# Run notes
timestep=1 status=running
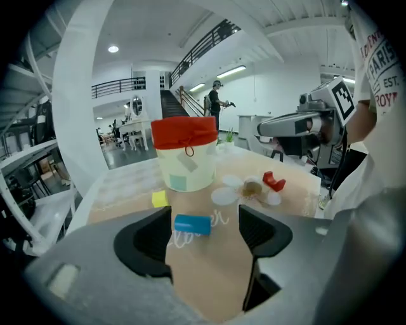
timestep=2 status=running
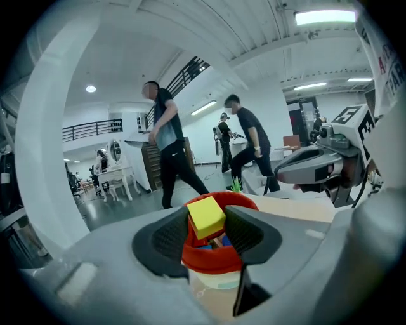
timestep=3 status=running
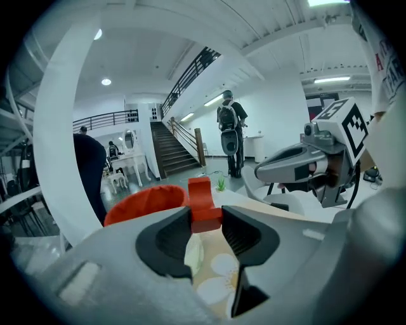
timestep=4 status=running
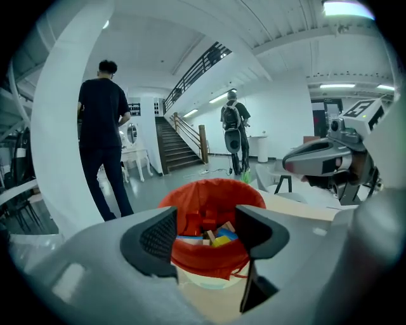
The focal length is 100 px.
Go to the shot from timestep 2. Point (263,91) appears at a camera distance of 219 cm.
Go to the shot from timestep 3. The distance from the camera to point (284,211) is 27 cm.
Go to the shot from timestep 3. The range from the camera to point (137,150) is 232 cm.
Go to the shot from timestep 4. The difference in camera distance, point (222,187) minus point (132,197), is -120 cm.
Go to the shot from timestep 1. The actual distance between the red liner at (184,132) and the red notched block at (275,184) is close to 27 cm.
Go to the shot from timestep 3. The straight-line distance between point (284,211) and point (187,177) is 221 cm.
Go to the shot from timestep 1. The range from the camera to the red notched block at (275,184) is 23 cm.
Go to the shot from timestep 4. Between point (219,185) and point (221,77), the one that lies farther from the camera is point (221,77).
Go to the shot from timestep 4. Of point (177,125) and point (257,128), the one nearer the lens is point (257,128).
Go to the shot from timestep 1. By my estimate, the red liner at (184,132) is 18 cm from the camera.
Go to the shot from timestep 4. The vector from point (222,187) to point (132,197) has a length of 192 cm.
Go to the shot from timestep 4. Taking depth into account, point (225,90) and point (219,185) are 379 cm apart.
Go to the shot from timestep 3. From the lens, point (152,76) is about 418 cm away.
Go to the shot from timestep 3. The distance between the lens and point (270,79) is 186 cm.
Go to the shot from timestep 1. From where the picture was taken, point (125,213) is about 17 cm away.
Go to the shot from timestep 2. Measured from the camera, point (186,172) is 100 cm away.
